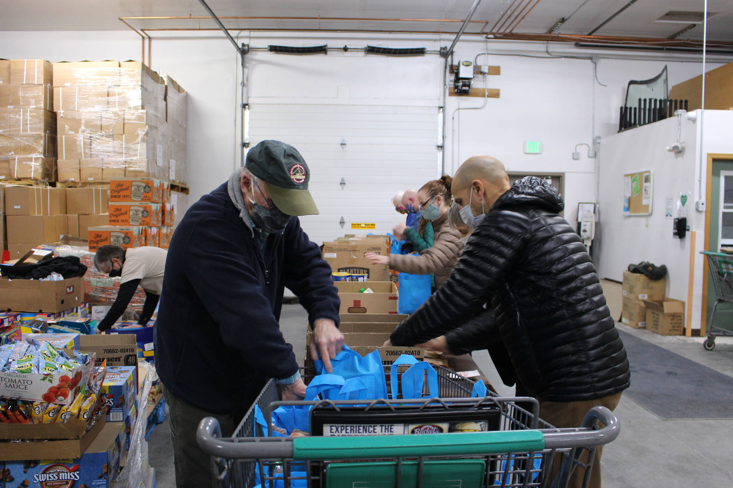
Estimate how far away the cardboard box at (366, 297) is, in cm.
268.2
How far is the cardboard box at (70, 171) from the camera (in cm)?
570.7
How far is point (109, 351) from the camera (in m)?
1.963
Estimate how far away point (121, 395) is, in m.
1.706
